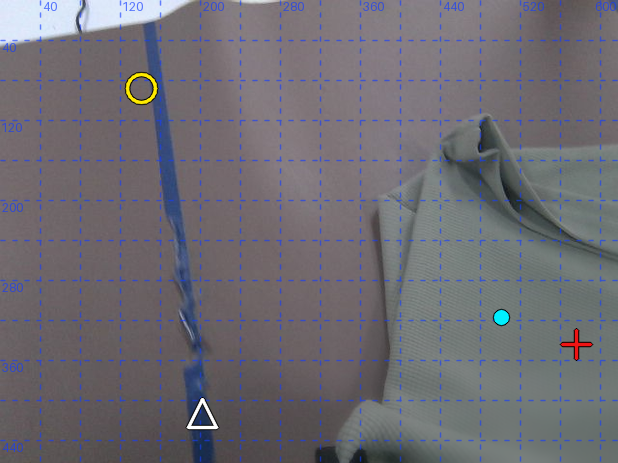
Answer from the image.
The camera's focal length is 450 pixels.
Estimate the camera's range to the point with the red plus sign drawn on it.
About 0.231 m.
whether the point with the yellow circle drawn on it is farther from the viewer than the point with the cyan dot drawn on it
Yes.
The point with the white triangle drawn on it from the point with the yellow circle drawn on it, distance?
About 0.242 m.
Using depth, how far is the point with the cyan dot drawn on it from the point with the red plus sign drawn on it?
About 0.038 m.
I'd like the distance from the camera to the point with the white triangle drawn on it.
About 0.220 m.
